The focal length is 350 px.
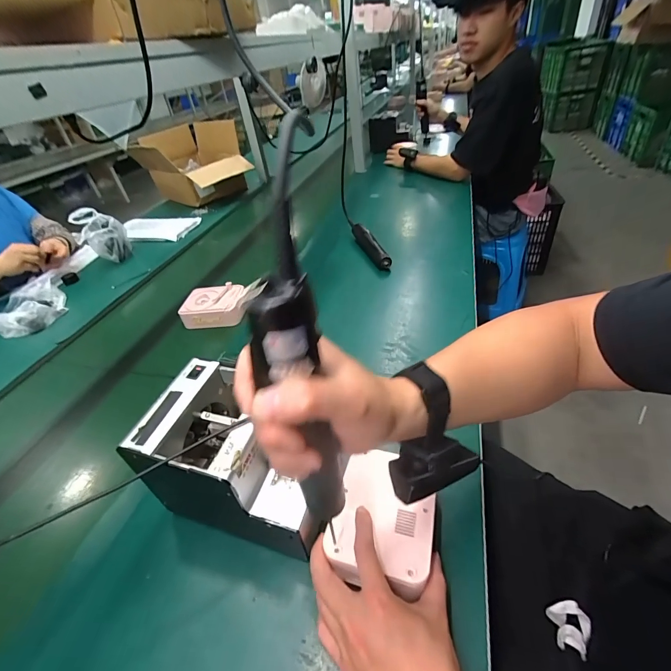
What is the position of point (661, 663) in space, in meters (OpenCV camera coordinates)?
(0.299, 0.300, 0.332)

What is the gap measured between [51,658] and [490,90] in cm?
138.4

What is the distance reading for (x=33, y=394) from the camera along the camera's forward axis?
2.523ft

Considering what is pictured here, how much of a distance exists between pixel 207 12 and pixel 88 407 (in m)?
0.659

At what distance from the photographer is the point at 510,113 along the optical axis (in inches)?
39.03

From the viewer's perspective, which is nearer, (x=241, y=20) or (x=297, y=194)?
(x=241, y=20)

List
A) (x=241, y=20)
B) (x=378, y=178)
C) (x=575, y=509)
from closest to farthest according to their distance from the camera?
(x=575, y=509) → (x=241, y=20) → (x=378, y=178)

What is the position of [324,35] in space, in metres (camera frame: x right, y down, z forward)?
(-0.032, -0.921, 1.029)

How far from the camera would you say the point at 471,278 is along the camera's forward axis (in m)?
0.743

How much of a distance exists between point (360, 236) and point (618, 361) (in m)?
0.684

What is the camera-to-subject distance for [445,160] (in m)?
1.160

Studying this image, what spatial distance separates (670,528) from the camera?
42.9 centimetres

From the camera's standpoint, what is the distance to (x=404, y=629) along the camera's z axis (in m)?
0.266

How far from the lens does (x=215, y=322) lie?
719 millimetres

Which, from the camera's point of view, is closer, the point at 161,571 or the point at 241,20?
the point at 161,571

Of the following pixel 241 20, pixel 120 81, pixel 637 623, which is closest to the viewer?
pixel 637 623

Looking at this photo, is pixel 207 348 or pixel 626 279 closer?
pixel 207 348

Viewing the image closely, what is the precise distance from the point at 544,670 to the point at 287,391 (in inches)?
16.01

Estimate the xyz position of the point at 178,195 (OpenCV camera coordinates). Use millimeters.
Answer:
(-627, -564, 1353)

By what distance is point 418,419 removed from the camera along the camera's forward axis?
25.6cm

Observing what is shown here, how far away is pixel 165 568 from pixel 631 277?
8.727 feet

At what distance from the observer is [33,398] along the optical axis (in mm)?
768

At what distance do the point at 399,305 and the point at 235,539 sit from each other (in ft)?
1.603
